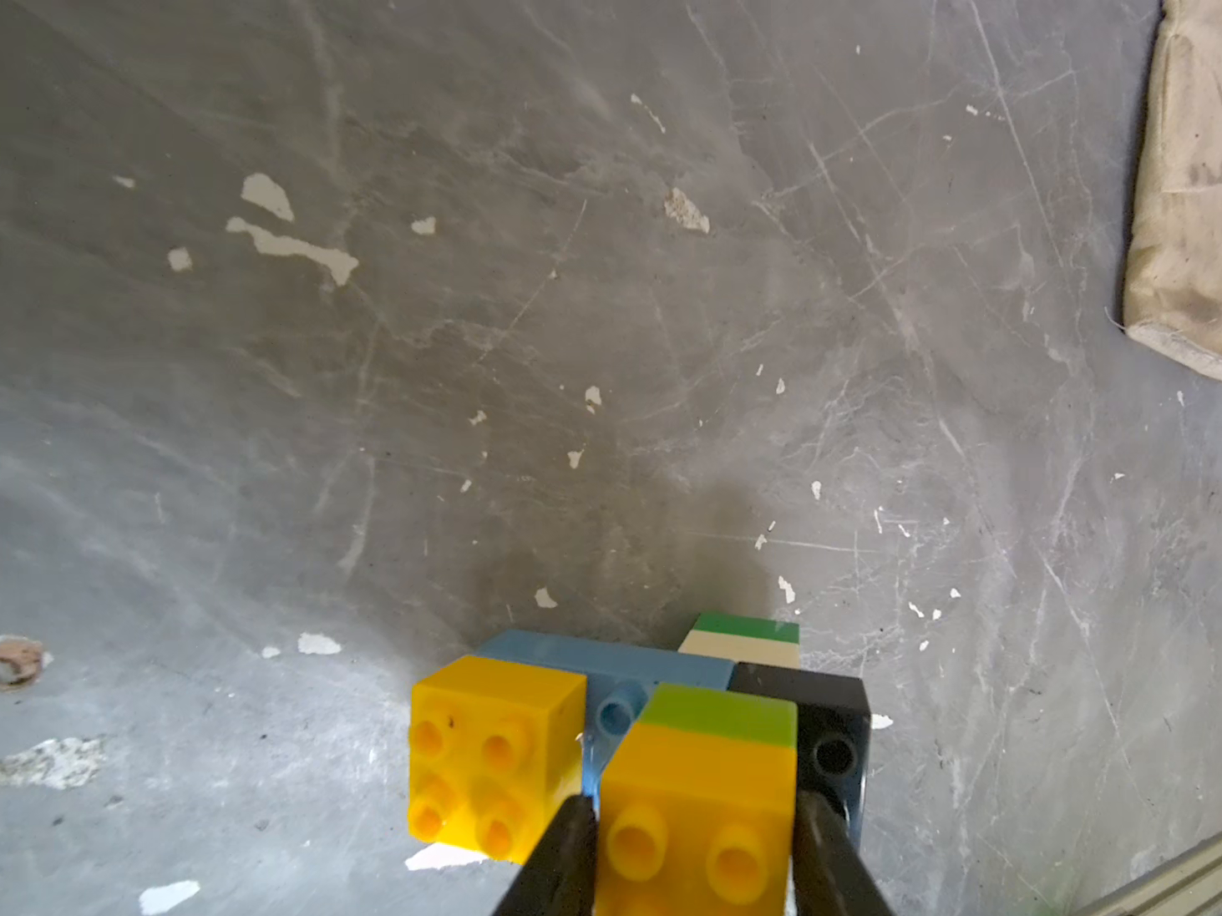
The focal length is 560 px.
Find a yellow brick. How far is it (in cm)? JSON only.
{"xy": [497, 715], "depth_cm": 10.8}
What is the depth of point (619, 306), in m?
0.16
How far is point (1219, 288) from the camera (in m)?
0.31
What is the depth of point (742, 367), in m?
0.18
